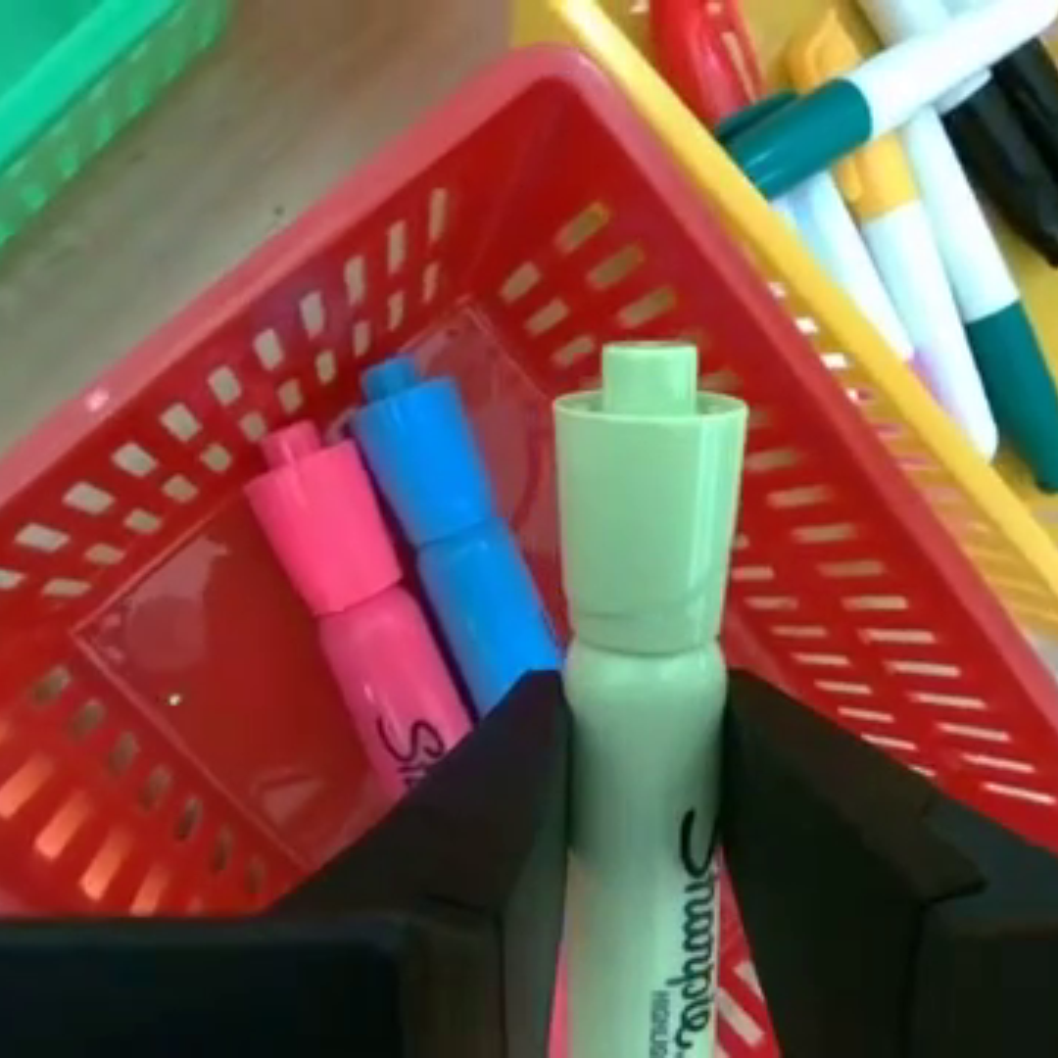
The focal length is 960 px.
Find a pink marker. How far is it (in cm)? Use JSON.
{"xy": [333, 574], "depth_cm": 14.7}
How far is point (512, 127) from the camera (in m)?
0.11
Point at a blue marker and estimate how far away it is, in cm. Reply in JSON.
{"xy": [448, 545], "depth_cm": 14.9}
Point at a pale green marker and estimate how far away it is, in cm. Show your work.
Pixel: (642, 677)
Opposite edges: (568, 699), (724, 699)
Apparent span = 724 - 568 = 156 px
True span: about 1.4 cm
Depth = focal length * true span / apparent span = 960 * 1.4 / 156 = 8.6 cm
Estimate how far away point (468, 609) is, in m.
0.15
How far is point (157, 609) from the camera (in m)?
0.15
